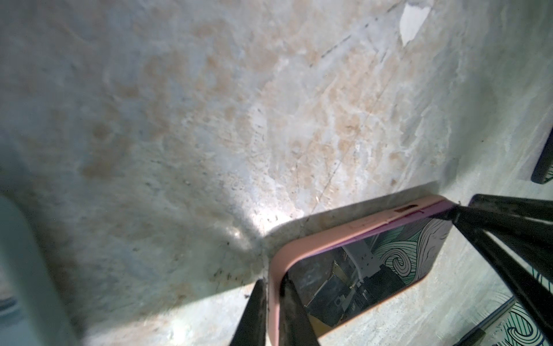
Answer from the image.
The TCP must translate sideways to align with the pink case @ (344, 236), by 1.5 inches to the right.
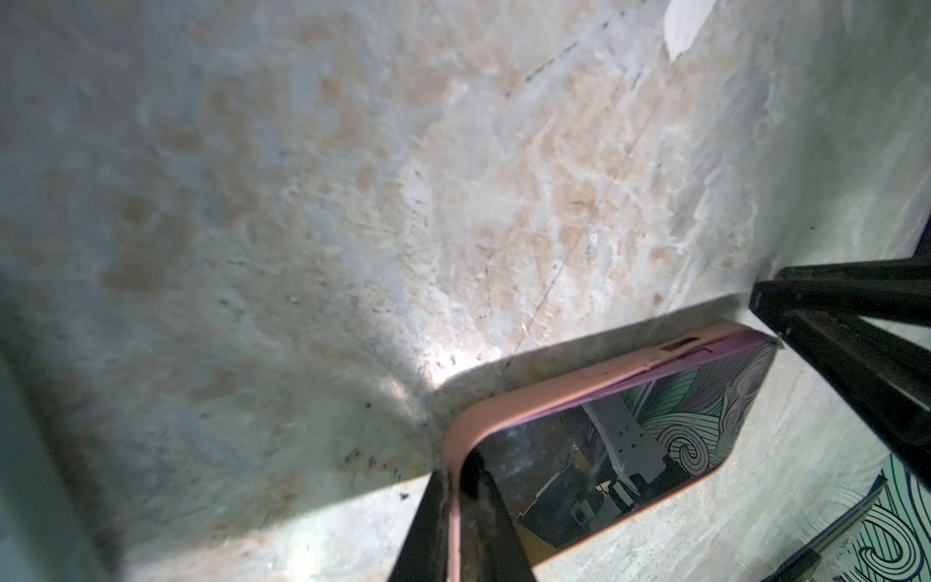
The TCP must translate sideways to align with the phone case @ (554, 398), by 1.2 inches to the right.
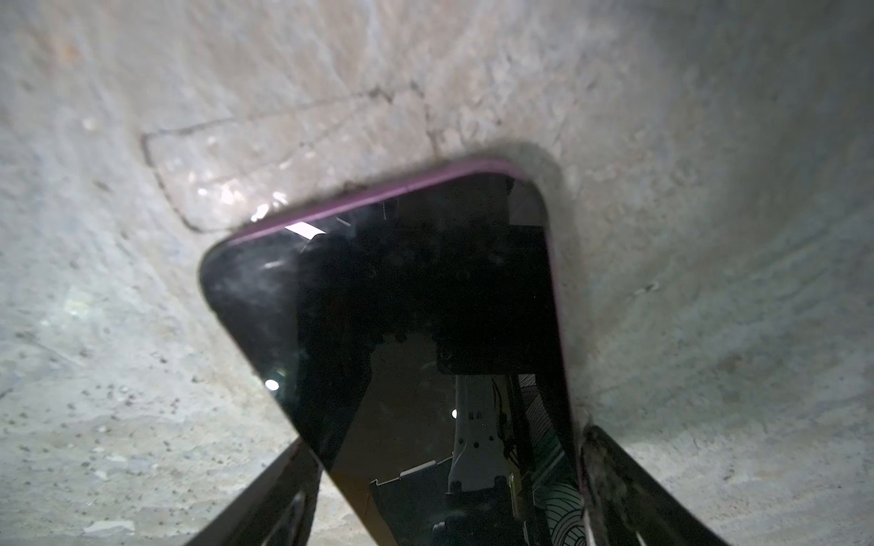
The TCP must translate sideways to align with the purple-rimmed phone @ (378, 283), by 0.6 inches to the left.
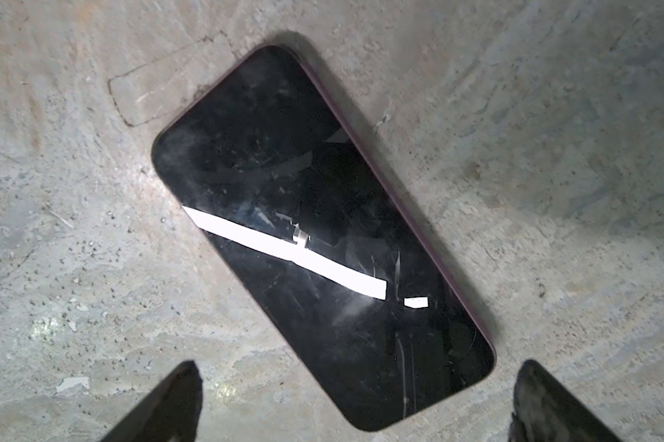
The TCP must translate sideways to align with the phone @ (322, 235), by 0.4 inches to the left.
